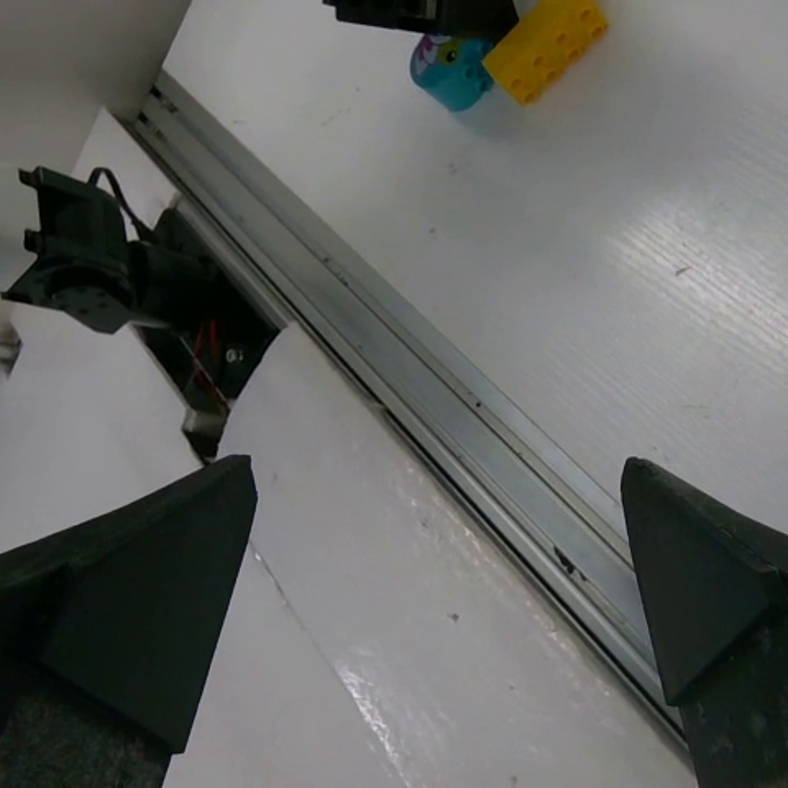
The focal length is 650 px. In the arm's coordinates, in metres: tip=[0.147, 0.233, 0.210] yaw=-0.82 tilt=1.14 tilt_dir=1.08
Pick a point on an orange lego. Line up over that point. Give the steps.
Orange lego: pixel (557, 32)
Going straight down, the gripper lands at: (685, 485)
Error right in the picture: about -0.042 m
Error up in the picture: about 0.238 m
Picture right, in the arm's axes = (cos(yaw), sin(yaw)) = (cos(-0.82), sin(-0.82)) = (0.682, -0.731)
Picture up, in the arm's axes = (-sin(yaw), cos(yaw)) = (0.731, 0.682)
Move = error right * picture right + error up * picture up = -0.042 * (0.682, -0.731) + 0.238 * (0.731, 0.682) = (0.145, 0.193) m
Goal = tip + move = (0.147, 0.233) + (0.145, 0.193) = (0.292, 0.426) m
Length of the move = sqrt(0.145^2 + 0.193^2) = 0.241 m
Already lined up (within 0.02 m)? 0.241 >= 0.02, so no
